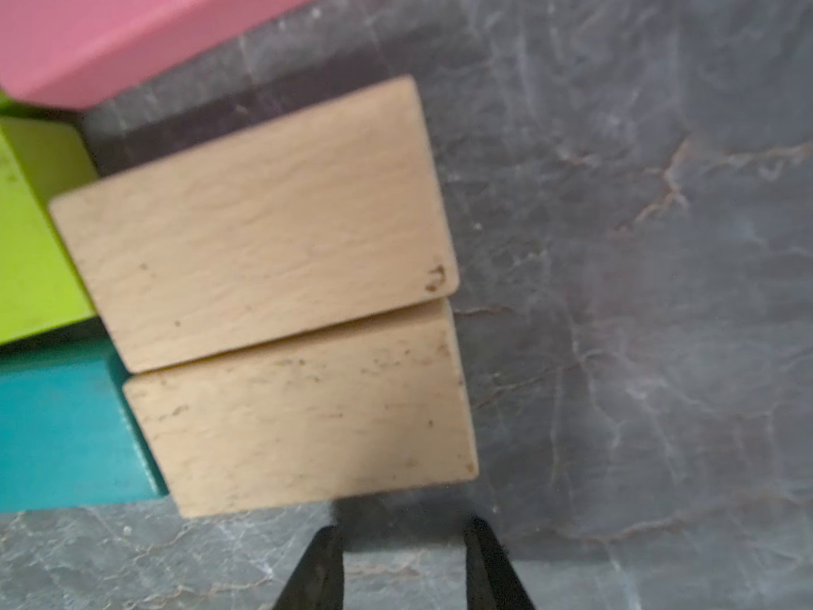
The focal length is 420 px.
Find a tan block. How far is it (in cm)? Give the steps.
Pixel: (334, 414)
Edges: (150, 447), (464, 388)
Span in pixels = sqrt((464 - 150)**2 + (447 - 388)**2) = 319 px
Actual span ~ 5.9 cm
Depth = focal length * actual span / span in pixels = 420 * 5.9 / 319 = 7.8 cm
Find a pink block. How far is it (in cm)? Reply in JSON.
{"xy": [76, 28], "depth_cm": 5.7}
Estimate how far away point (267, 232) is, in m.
0.063
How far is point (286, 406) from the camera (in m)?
0.073
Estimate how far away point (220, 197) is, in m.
0.062
